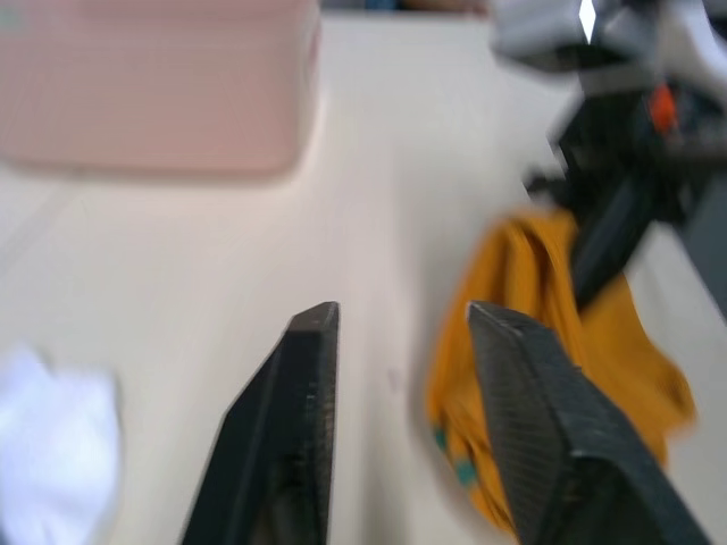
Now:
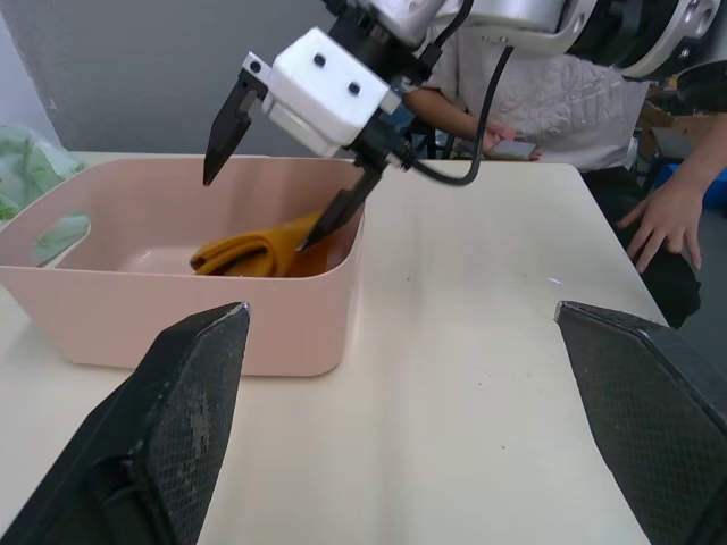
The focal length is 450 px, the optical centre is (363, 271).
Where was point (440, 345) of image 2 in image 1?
[389, 187]
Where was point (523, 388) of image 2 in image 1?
[467, 219]
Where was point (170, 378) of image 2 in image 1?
on the gripper
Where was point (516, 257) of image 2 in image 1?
[475, 119]
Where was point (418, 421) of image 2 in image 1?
[361, 245]
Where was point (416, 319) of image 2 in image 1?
[368, 167]
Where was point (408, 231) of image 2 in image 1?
[368, 99]
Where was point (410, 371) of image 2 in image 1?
[358, 207]
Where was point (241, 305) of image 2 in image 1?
on the gripper
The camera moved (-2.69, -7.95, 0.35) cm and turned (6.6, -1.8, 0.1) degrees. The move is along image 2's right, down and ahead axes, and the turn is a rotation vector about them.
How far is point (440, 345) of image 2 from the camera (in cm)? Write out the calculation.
Same point in image 1: (389, 187)
Lens distortion: small
Corrected for the turn = (389, 187) rotated by (-6.6, 1.8, -0.1) degrees = (403, 240)
Disparity in y = 240 − 345 = -105 px
Pixels from centre = 240 − 271 = -31 px
Depth = (focal length × move down − pixels from centre × move ahead) / disparity = (450 × (-7.95) − (-31) × 0.35) / (-105) = (-3577.5 − (-10.85)) / (-105) = -3566.65 / (-105) = 34.0 cm
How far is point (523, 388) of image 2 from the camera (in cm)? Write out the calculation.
Same point in image 1: (467, 219)
Lens distortion: small
Corrected for the turn = (467, 219) rotated by (-6.6, 1.8, -0.1) degrees = (481, 271)
Disparity in y = 271 − 388 = -117 px
Pixels from centre = 271 − 271 = 0 px
Depth = (focal length × move down − pixels from centre × move ahead) / disparity = (450 × (-7.95) − 0 × 0.35) / (-117) = (-3577.5 − 0) / (-117) = -3577.5 / (-117) = 30.6 cm
